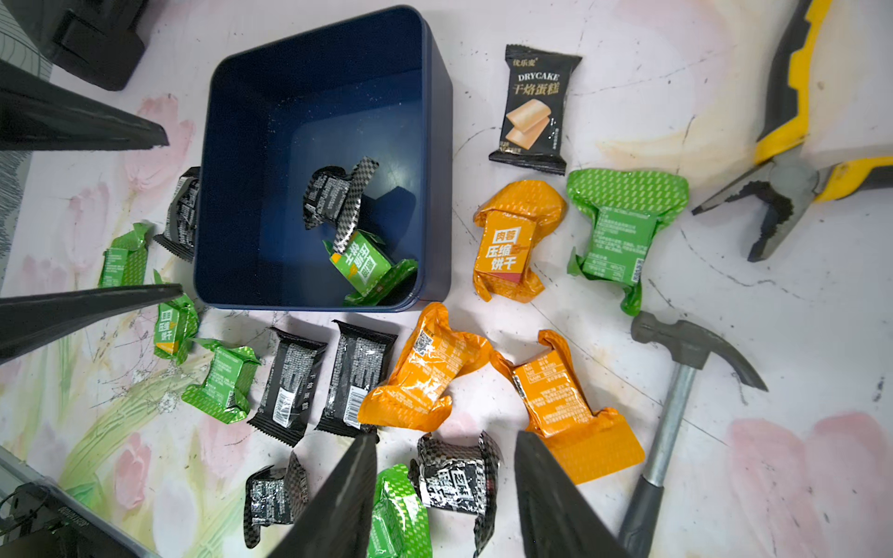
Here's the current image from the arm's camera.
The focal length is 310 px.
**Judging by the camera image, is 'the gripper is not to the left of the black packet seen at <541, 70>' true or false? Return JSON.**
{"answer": "false"}

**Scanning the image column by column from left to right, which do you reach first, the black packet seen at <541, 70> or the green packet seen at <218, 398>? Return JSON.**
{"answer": "the green packet"}

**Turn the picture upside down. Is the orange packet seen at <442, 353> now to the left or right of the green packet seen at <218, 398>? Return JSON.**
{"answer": "left"}

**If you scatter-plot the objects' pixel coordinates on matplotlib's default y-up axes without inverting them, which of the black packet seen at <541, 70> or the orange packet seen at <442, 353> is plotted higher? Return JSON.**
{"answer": "the orange packet"}

